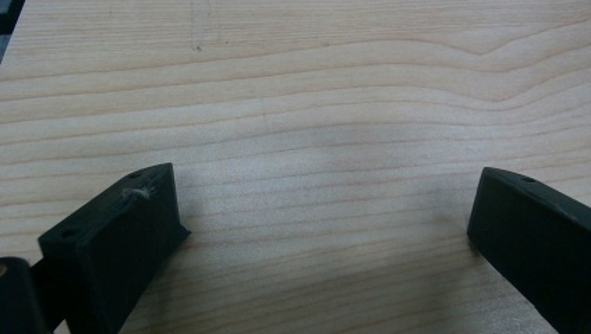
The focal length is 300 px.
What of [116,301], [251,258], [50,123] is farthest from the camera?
[50,123]

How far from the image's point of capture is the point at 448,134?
0.119 metres

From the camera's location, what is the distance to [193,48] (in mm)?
136

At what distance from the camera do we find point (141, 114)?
12.3cm

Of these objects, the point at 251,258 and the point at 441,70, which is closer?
the point at 251,258

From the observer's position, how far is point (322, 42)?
5.42 inches

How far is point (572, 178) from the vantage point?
111 mm

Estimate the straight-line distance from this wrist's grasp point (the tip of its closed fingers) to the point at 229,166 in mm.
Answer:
35

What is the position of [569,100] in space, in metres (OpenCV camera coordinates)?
(0.112, -0.027, 0.123)

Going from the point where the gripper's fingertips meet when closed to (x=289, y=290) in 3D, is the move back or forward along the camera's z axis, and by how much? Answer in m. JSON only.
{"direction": "back", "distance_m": 0.018}

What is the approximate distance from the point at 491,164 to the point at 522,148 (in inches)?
0.60

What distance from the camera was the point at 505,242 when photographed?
0.253ft

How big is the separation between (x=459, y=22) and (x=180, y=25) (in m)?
0.131

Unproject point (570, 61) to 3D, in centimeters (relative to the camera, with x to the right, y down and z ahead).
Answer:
(12.0, -4.6, 13.1)

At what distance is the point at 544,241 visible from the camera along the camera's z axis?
2.62 inches

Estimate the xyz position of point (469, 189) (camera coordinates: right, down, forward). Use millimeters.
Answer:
(63, 8, 110)

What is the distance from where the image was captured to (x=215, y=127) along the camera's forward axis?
121 millimetres

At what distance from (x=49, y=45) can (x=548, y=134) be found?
21.8 cm

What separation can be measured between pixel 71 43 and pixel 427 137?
162 mm

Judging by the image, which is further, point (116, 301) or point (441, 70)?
point (441, 70)

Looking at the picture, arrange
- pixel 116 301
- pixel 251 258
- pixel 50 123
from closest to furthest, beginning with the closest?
pixel 116 301
pixel 251 258
pixel 50 123

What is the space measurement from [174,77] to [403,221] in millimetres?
110

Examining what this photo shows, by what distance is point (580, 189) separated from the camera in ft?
0.356

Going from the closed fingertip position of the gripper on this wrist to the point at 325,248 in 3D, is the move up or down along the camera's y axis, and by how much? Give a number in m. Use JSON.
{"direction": "down", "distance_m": 0.020}

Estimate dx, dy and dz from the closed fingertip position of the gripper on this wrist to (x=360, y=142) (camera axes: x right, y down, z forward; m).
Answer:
(0.016, -0.017, 0.005)

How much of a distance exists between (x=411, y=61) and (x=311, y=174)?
7.0cm

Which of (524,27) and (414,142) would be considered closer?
(414,142)
